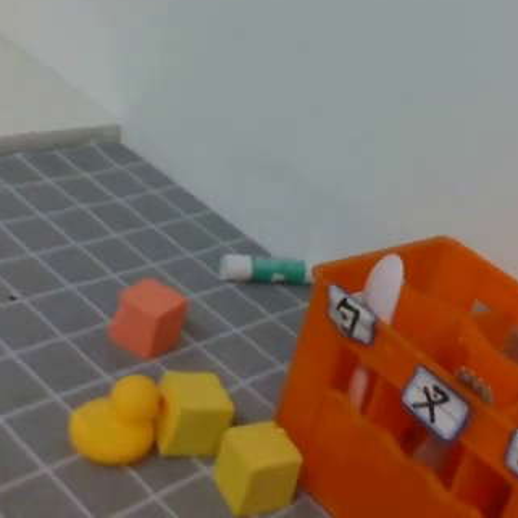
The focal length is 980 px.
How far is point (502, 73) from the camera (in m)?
0.675
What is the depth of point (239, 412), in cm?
62.9
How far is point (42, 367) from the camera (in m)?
0.624
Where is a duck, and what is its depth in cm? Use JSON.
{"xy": [108, 428], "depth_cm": 55.9}
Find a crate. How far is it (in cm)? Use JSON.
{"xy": [463, 312], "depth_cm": 62.2}
